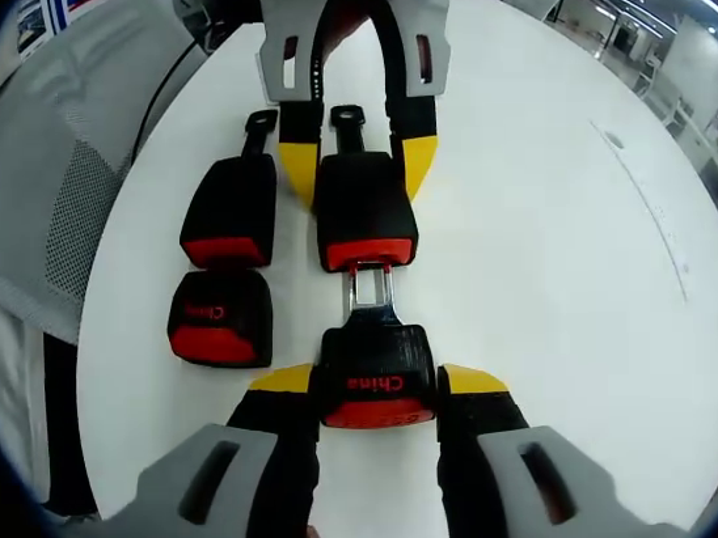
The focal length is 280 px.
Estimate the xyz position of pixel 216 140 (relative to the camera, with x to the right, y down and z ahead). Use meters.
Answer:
(-0.131, -0.115, 0.211)

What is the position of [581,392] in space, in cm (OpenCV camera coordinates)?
(14.7, 8.6, 12.8)

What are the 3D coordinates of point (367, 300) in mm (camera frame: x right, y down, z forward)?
(5, 17, 148)

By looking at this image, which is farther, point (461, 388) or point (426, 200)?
point (426, 200)

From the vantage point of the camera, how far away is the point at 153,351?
0.130 metres

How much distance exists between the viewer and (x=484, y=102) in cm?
24.4

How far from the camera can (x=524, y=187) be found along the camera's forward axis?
201mm

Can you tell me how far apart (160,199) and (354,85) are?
0.225m

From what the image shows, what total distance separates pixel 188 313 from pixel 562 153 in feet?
1.146

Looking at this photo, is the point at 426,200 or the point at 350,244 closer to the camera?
the point at 350,244

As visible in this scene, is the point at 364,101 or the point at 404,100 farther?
the point at 364,101

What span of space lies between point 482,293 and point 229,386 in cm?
15.5

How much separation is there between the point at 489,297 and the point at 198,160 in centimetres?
25.0

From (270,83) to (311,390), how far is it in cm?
13.3

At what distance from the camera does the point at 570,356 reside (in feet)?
0.459

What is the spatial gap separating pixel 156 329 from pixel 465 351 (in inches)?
7.27

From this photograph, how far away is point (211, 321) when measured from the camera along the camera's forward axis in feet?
0.363

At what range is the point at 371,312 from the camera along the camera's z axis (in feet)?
0.451

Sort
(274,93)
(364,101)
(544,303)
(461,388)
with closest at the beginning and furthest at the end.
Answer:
(461,388) < (274,93) < (544,303) < (364,101)

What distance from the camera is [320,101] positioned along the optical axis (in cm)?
11.8

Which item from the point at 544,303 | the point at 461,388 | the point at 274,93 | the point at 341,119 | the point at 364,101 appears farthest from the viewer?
the point at 364,101

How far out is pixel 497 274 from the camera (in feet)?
0.543

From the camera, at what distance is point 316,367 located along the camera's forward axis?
0.371ft
